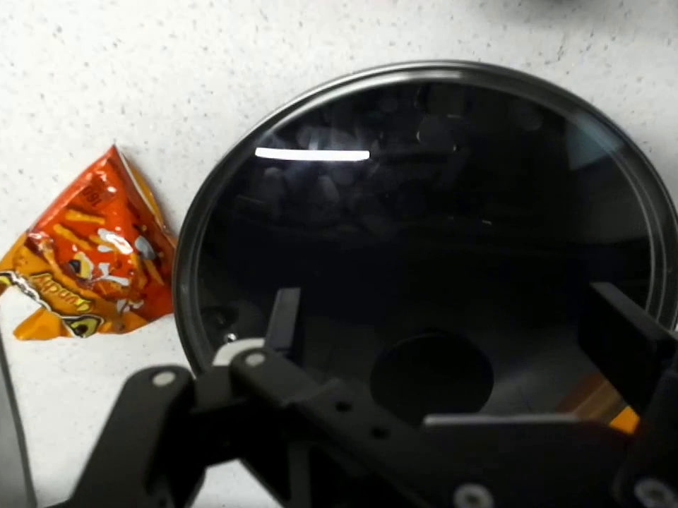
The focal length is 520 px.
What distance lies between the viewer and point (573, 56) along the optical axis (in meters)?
0.282

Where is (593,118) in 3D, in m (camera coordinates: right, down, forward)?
(0.122, -0.065, 0.245)

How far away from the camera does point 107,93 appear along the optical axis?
11.94 inches

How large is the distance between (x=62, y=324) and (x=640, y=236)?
33.1 cm

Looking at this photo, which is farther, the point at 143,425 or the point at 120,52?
the point at 120,52

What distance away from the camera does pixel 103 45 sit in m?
0.291

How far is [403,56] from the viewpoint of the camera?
0.286m

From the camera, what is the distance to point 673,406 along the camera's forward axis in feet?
0.290

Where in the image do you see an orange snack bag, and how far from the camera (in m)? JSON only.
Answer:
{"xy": [101, 261], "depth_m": 0.301}

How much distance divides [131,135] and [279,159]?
4.17 inches

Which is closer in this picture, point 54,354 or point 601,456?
point 601,456

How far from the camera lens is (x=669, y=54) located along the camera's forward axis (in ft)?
0.915

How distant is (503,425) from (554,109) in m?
0.198

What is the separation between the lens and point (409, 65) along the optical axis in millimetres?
254

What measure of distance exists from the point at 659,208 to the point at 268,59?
8.75 inches

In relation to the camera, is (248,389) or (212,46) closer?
(248,389)

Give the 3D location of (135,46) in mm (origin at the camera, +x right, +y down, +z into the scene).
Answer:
(-115, -117, 290)

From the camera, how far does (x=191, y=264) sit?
0.287m
